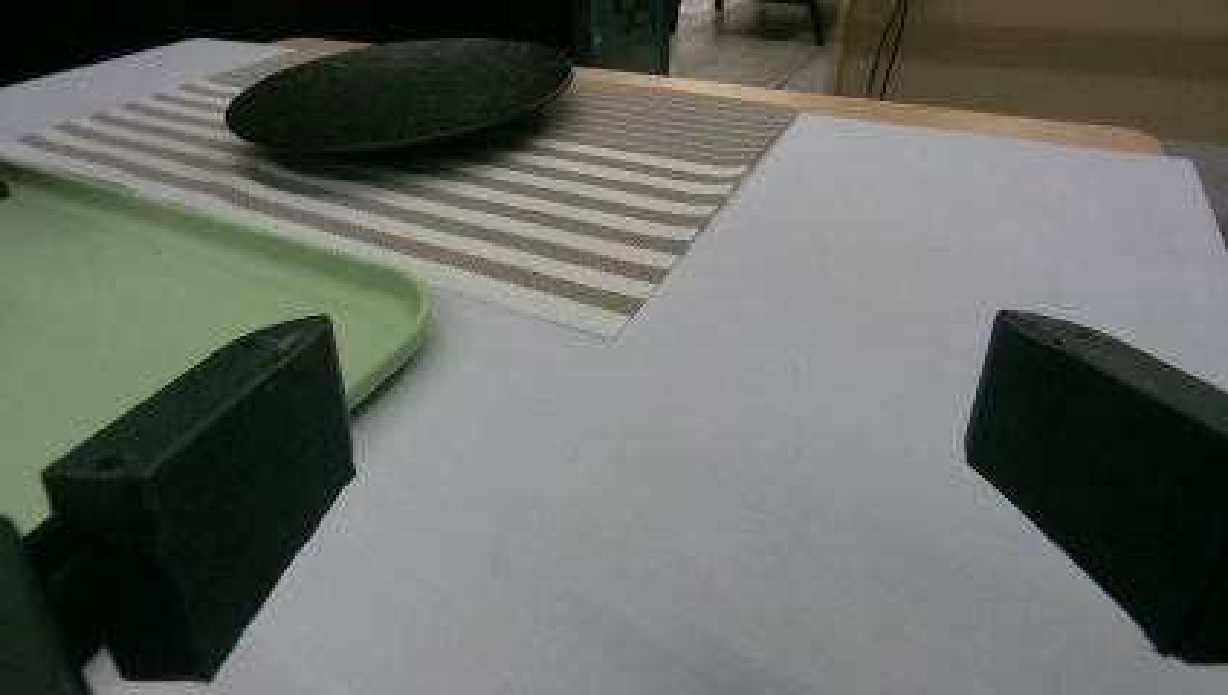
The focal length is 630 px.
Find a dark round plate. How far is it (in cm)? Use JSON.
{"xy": [406, 94], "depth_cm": 42.1}
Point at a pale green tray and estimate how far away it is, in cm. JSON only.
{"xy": [137, 282], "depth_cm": 25.9}
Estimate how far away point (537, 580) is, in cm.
15.3
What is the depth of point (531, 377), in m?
0.209
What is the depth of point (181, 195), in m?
0.331
